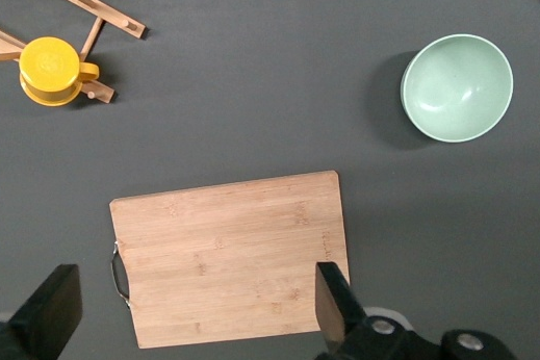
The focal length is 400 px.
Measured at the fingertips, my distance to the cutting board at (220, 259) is 0.445 meters.
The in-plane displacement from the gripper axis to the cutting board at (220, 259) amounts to 0.003 meters right and 0.156 meters down.
